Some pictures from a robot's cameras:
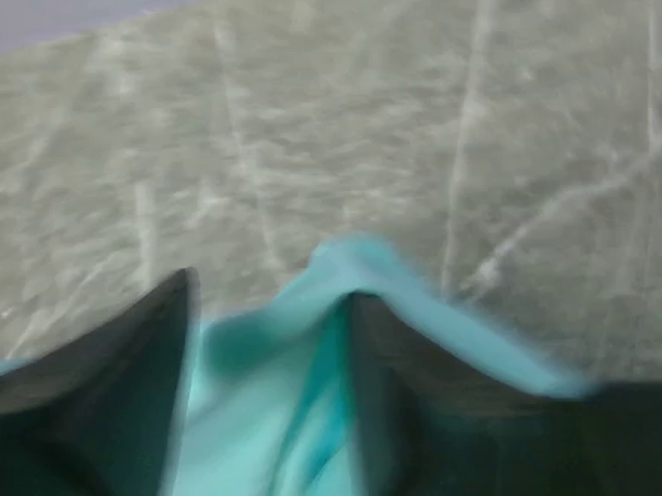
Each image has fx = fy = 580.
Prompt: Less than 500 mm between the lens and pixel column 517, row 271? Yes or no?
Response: Yes.

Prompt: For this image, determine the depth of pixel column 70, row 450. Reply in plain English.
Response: Pixel column 70, row 450 appears at a camera distance of 70 mm.

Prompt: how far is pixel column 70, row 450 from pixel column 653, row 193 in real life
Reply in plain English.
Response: A string stretched from pixel column 653, row 193 to pixel column 70, row 450 would measure 392 mm.

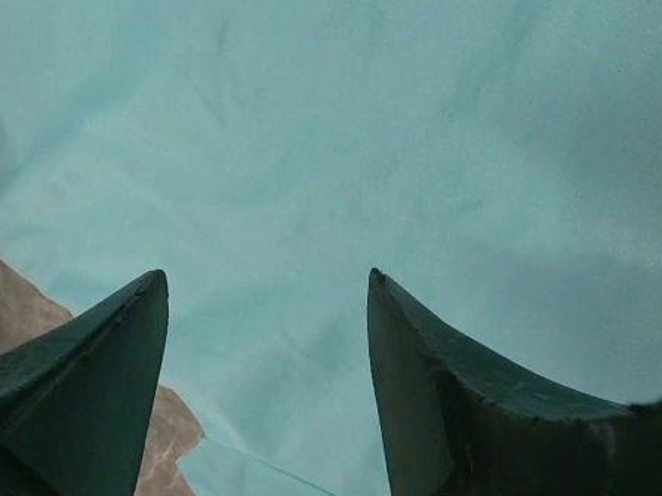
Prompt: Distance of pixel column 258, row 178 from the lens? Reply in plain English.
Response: The estimated depth of pixel column 258, row 178 from the camera is 273 mm.

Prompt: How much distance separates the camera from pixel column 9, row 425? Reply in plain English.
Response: The distance from the camera to pixel column 9, row 425 is 65 mm.

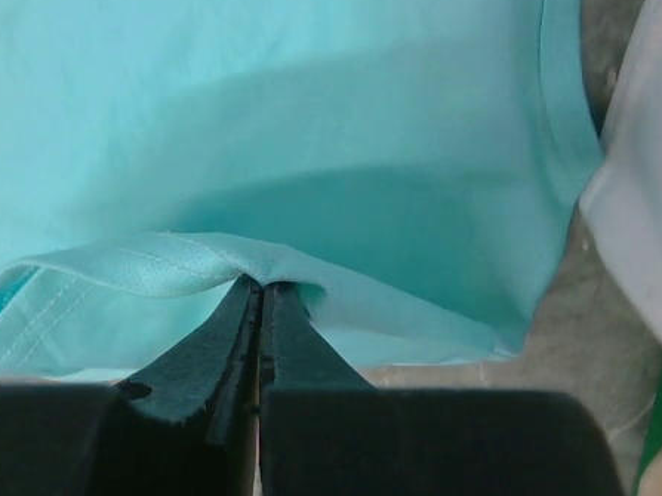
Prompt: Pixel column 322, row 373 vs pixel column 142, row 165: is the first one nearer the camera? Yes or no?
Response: Yes.

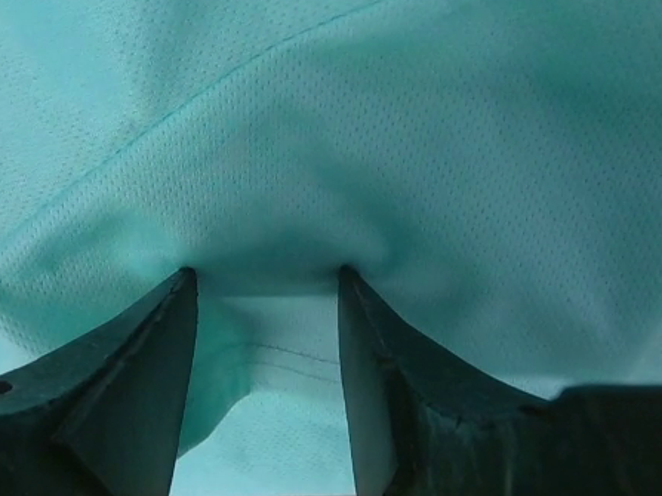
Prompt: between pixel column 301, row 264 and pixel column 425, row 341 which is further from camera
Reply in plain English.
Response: Ranking pixel column 301, row 264 and pixel column 425, row 341 by depth, the farther comes out as pixel column 301, row 264.

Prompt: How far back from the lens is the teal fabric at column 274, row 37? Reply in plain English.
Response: The camera is separated from the teal fabric at column 274, row 37 by 119 mm.

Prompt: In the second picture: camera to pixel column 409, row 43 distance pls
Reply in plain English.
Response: Pixel column 409, row 43 sits 215 mm from the camera.

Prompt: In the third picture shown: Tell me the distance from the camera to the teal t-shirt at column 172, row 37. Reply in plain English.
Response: Relative to the camera, the teal t-shirt at column 172, row 37 sits at a depth of 219 mm.

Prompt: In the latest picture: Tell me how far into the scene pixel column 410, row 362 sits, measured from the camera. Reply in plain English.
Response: In camera coordinates, pixel column 410, row 362 has a depth of 90 mm.

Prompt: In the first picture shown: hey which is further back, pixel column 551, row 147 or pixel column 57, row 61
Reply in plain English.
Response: Comparing pixel column 551, row 147 with pixel column 57, row 61, the object at greater depth is pixel column 57, row 61.

